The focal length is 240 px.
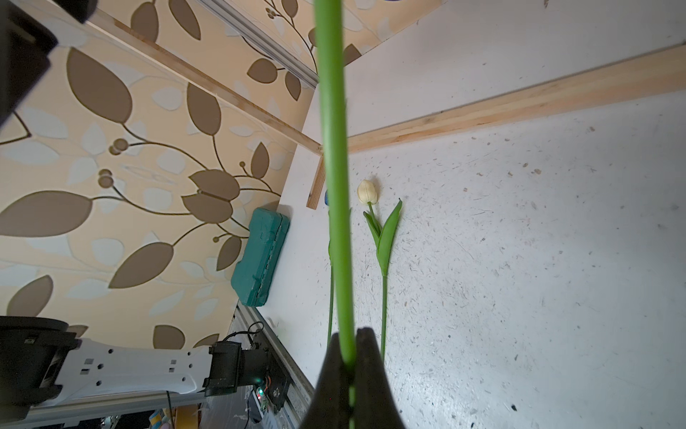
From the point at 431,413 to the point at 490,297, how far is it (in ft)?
0.46

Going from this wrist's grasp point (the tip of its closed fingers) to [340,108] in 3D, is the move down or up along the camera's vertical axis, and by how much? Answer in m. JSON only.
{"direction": "up", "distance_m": 0.071}

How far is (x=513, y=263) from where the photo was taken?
0.25 metres

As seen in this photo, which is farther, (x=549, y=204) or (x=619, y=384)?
(x=549, y=204)

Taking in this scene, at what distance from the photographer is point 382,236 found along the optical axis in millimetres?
376

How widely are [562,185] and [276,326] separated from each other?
1.938 ft

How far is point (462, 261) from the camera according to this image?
0.29m

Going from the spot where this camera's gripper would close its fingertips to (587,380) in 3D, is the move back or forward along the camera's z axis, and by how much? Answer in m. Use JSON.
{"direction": "forward", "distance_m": 0.096}

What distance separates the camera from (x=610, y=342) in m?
0.19

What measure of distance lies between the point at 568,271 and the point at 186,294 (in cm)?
86.3

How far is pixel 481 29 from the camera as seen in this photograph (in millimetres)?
362

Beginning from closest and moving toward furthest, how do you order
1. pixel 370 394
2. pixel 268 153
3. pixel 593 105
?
pixel 370 394
pixel 593 105
pixel 268 153

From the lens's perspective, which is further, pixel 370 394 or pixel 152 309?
pixel 152 309

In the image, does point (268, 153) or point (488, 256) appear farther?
point (268, 153)

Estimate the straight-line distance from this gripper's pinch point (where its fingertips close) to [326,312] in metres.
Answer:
0.39

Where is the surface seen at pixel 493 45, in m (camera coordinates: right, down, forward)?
(0.205, -0.217, 0.339)

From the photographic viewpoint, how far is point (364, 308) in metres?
0.39

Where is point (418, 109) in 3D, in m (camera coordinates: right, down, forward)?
(0.121, -0.163, 0.417)

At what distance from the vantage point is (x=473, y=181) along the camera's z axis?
0.31m

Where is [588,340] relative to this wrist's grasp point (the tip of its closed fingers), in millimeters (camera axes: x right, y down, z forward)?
(196, 50, 102)

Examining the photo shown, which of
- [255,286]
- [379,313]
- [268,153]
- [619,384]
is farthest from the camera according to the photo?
[268,153]

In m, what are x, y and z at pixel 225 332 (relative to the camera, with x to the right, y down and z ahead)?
(-0.406, 0.379, 0.793)

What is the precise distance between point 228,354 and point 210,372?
38 millimetres

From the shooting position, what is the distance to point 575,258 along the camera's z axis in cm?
21.6

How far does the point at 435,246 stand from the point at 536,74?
22.7cm

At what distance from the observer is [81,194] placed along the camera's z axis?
560 millimetres

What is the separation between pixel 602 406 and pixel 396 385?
0.20 metres
